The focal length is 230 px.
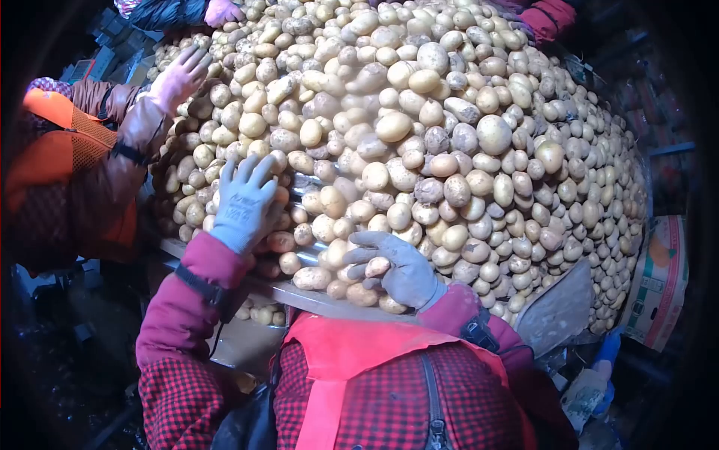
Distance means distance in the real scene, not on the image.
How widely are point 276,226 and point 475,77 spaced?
417mm

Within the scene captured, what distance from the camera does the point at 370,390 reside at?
0.150 m

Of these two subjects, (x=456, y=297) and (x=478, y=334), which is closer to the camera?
(x=478, y=334)

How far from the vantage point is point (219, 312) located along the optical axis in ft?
0.926

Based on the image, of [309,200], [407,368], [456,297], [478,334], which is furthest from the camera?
[309,200]

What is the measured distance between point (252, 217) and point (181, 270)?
0.132m

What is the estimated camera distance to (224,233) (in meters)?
0.292

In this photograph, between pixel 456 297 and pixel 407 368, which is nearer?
pixel 407 368

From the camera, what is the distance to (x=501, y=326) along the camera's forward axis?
11.32 inches

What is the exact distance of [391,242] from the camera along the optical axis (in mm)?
309

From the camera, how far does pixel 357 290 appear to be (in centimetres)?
39.4

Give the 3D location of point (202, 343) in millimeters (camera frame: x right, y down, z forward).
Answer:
(-213, 162, 242)

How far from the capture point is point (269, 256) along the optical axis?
1.406 feet

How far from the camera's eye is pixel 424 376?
0.157 metres

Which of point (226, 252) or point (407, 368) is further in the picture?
point (226, 252)

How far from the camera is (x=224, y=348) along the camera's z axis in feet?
1.608

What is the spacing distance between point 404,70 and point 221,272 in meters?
0.387

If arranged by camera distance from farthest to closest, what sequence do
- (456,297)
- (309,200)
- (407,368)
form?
(309,200), (456,297), (407,368)

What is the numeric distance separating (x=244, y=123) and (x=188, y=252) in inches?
9.66

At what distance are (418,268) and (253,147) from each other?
335 mm

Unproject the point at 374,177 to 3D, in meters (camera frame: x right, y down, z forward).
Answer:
(0.031, -0.073, 0.329)

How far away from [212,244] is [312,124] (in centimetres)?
25.6

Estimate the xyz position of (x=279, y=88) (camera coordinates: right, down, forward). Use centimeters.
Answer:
(-13.9, -26.1, 35.9)
